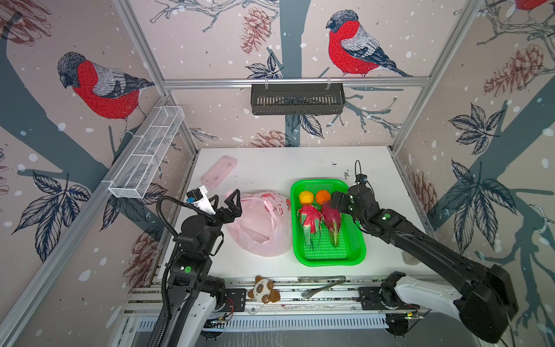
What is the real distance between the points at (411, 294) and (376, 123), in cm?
85.1
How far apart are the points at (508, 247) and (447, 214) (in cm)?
26.0
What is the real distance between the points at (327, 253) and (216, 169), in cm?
70.0
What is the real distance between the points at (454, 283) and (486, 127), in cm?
54.1
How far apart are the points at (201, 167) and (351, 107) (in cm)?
88.1
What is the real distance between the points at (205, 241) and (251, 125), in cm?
77.7
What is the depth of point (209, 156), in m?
1.238
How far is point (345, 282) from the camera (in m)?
0.795
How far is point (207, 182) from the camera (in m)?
1.076
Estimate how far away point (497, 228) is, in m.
0.657
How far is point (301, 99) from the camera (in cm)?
110.0
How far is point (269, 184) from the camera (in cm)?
108.6
